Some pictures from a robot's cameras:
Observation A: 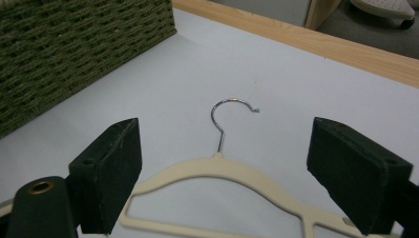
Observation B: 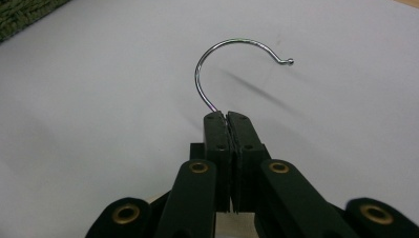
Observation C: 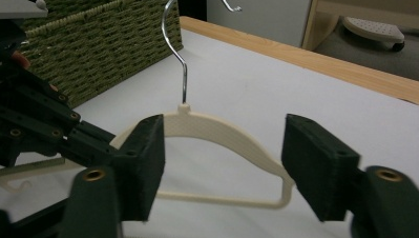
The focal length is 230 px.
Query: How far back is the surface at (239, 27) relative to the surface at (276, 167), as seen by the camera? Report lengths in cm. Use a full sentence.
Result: Along the optical axis, the surface at (239, 27) is offset behind the surface at (276, 167) by 141.2 cm.
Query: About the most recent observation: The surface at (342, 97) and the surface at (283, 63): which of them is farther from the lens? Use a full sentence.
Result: Of the surface at (342, 97) and the surface at (283, 63), the more remote from the camera is the surface at (283, 63).
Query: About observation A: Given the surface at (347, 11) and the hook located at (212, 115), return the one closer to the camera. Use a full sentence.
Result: Measured from the camera, the closer of the surface at (347, 11) and the hook located at (212, 115) is the hook located at (212, 115).
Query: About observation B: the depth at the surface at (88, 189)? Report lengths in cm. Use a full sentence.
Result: Relative to the camera, the surface at (88, 189) sits at a depth of 12.2 cm.
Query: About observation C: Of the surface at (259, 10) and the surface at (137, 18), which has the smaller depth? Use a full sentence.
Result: Of the surface at (259, 10) and the surface at (137, 18), the lower depth value goes to the surface at (137, 18).
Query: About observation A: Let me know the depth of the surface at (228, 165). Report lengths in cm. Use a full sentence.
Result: The camera is separated from the surface at (228, 165) by 20.9 cm.
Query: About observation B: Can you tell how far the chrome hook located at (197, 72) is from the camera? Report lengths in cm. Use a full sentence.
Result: The chrome hook located at (197, 72) is at a depth of 15.5 cm.
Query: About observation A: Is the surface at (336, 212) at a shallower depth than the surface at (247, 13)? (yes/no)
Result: yes
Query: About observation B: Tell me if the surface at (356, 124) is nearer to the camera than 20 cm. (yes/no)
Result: yes
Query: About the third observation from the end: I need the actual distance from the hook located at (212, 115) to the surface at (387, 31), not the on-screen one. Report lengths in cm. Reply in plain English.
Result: Straight-line distance, the hook located at (212, 115) to the surface at (387, 31): 162.4 cm.
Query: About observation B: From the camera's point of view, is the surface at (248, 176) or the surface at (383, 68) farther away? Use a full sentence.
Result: Between the surface at (248, 176) and the surface at (383, 68), the one that lies farther from the camera is the surface at (383, 68).
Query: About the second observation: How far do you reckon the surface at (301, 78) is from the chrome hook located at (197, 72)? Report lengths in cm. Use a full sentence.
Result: A straight line from the surface at (301, 78) to the chrome hook located at (197, 72) would be 7.0 cm long.
